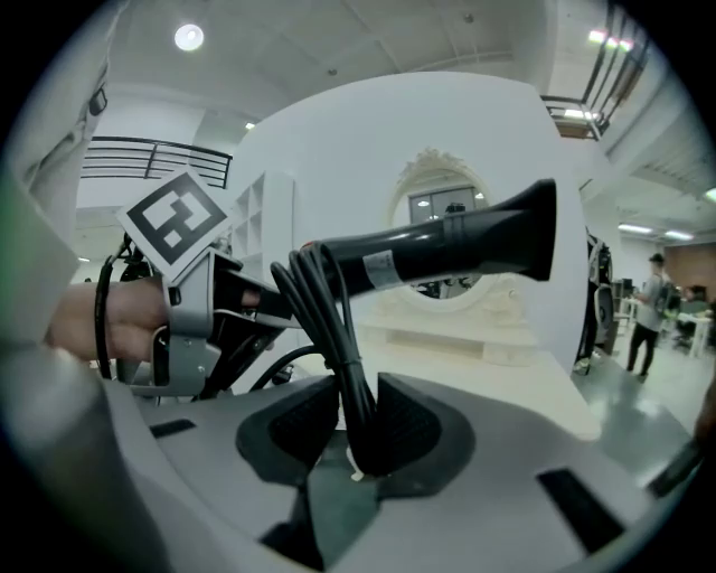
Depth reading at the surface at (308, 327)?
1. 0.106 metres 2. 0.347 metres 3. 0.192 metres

1. 0.106 metres

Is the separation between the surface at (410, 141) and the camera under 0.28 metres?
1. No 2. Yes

1. No

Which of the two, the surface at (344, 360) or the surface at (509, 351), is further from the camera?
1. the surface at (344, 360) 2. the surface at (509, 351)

2. the surface at (509, 351)

